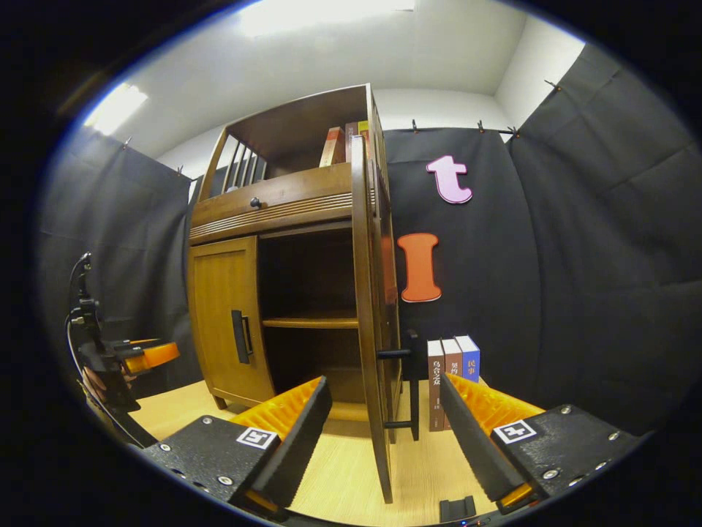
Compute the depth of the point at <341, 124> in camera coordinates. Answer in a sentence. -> The estimated depth of the point at <341, 124> from the camera is 808 millimeters.
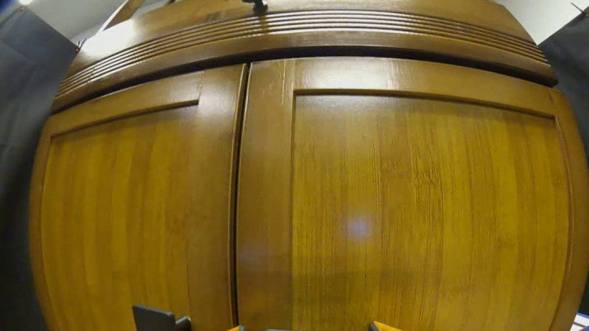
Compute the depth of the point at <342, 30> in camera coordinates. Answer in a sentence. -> The estimated depth of the point at <342, 30> from the camera is 194 millimeters.
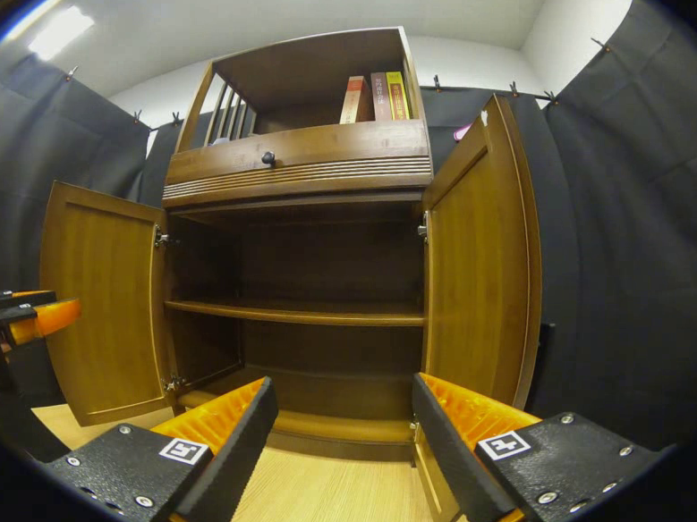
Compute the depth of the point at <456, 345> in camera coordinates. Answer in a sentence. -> The estimated depth of the point at <456, 345> from the camera is 291 millimeters.
